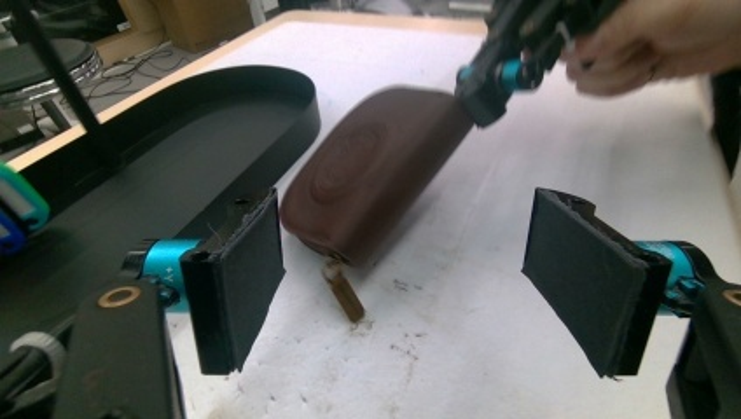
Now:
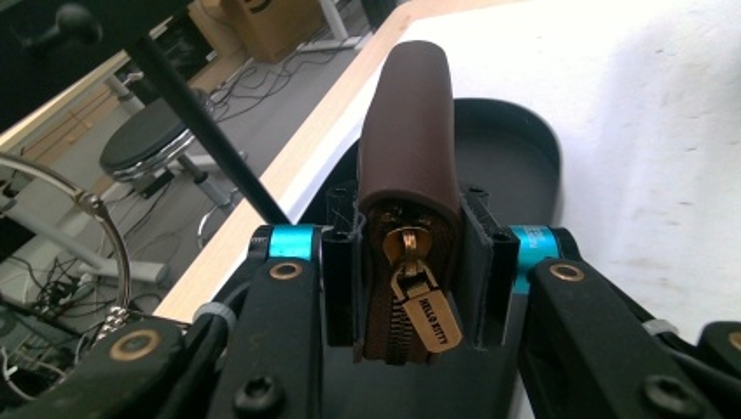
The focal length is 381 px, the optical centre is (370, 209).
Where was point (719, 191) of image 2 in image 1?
hidden
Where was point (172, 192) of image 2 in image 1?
hidden
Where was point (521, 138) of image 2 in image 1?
[305, 101]
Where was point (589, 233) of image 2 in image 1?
hidden
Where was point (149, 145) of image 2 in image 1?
[9, 81]
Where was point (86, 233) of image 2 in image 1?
out of view
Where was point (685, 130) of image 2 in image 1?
hidden
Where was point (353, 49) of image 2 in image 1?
hidden
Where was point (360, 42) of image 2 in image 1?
hidden
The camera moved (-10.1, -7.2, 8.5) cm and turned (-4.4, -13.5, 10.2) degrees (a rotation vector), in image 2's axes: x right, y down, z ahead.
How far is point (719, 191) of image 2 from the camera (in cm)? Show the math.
Match in image 1: hidden, so can't triangulate
Depth ≈ 19.7 cm
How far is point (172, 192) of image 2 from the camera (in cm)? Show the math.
Match in image 1: hidden, so can't triangulate
Depth ≈ 177.4 cm
